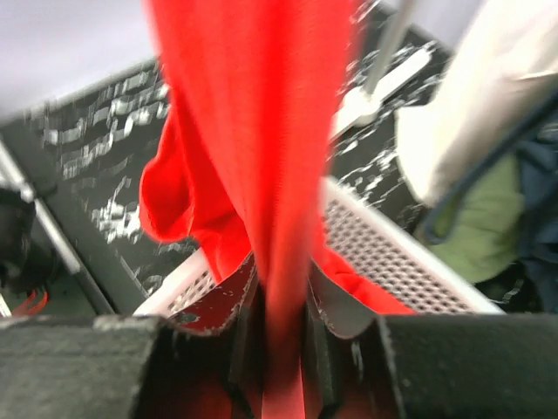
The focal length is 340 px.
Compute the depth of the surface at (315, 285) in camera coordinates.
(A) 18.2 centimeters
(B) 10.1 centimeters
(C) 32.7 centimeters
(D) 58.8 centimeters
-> B
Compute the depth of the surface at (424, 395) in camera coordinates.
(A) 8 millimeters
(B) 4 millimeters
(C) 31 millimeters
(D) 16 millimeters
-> C
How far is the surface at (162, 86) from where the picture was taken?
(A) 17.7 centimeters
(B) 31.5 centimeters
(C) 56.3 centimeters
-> C
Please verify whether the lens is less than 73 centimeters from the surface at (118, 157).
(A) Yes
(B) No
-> A
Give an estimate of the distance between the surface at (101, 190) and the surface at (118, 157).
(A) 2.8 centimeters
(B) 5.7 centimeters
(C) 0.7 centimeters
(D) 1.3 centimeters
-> B
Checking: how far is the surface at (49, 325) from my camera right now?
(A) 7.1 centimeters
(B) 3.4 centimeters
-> B
